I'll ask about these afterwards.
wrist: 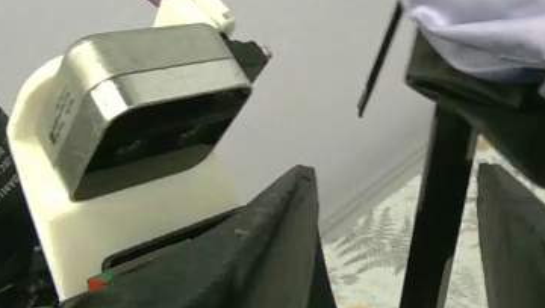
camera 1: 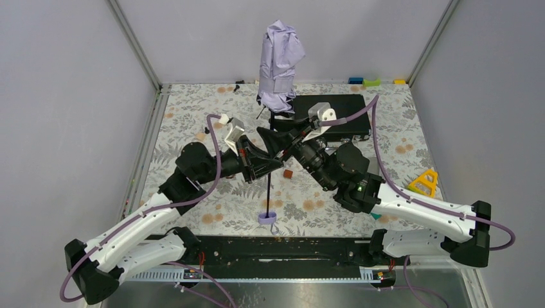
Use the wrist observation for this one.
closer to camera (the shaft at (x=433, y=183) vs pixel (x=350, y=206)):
the shaft at (x=433, y=183)
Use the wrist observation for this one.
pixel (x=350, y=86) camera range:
0.843 m
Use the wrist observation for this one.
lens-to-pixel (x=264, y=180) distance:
0.831 m
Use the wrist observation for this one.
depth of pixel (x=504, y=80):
0.100 m
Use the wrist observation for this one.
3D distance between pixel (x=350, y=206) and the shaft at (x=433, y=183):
0.738 m
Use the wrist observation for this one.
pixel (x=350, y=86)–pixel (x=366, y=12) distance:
0.098 m
